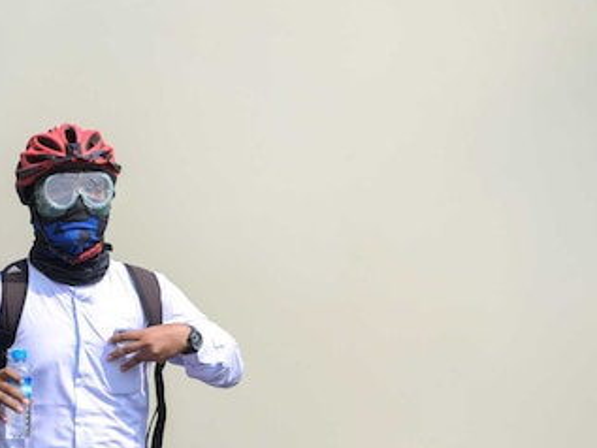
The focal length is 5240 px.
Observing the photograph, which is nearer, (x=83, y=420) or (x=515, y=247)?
(x=83, y=420)

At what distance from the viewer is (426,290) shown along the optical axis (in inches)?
1428

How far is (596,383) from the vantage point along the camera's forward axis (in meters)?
38.2

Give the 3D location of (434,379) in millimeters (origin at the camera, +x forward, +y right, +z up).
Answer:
(35107, 909, -1041)

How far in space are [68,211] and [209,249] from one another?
2266 centimetres

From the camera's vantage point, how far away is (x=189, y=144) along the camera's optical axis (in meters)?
37.3

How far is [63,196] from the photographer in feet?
42.2

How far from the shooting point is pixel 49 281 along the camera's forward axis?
42.6 feet

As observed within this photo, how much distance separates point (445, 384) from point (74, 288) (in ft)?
72.9

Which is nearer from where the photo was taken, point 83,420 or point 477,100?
point 83,420

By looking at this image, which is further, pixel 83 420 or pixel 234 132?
pixel 234 132

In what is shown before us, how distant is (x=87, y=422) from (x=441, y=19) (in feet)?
93.6

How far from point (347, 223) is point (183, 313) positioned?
23258mm

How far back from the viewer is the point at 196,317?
43.4 feet

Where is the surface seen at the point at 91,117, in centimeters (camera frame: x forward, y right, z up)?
(3819, -151, 77)

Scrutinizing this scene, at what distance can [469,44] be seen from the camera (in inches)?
1644

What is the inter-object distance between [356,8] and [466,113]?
129 cm

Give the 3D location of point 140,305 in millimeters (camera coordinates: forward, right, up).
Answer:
(13102, -396, -205)

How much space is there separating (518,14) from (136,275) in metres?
29.0

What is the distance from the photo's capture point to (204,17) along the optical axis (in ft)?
129

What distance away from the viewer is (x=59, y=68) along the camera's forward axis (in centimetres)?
3882
